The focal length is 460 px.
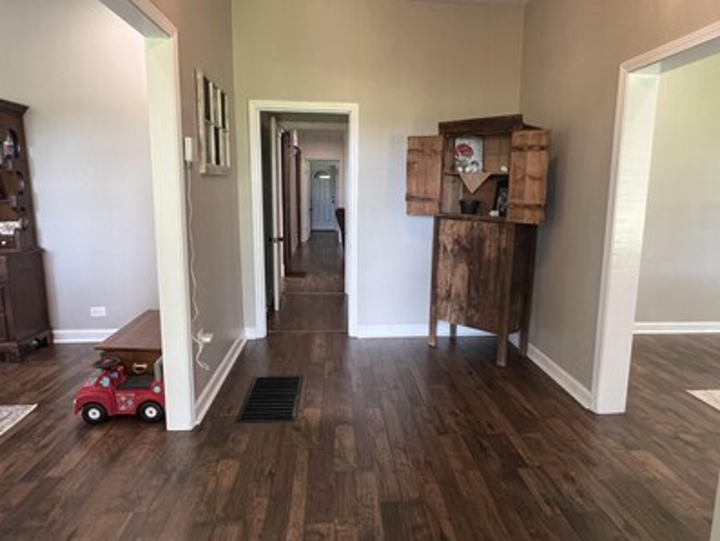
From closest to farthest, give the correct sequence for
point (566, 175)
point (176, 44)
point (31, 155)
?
point (176, 44) → point (566, 175) → point (31, 155)

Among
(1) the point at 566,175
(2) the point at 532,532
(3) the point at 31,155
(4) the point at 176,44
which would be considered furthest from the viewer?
(3) the point at 31,155

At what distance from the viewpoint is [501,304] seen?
11.7 feet

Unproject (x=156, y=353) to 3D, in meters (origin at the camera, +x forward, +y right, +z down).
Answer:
(2.97, -1.27, 0.51)

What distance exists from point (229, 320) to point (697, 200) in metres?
4.30

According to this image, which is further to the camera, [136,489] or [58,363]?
[58,363]

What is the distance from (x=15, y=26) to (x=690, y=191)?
5.85 m

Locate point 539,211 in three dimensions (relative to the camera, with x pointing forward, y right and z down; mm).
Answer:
(3215, 1286, -425)

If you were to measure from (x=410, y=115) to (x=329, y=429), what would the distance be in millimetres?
2729

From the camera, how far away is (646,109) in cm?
256

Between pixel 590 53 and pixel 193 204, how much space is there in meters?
2.68

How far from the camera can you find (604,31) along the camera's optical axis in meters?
2.74

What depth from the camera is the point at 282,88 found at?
3915 mm

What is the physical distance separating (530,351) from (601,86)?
210 centimetres

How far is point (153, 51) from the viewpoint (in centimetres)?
234

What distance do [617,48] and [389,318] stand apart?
2.76m

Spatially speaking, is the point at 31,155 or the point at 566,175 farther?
the point at 31,155

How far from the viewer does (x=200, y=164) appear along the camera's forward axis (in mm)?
2797

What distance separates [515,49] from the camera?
398 cm

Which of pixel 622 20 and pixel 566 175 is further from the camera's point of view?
pixel 566 175

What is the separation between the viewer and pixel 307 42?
12.7 ft

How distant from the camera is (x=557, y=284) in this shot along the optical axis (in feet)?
11.0

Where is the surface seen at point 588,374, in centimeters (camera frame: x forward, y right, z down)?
(295, 150, 68)
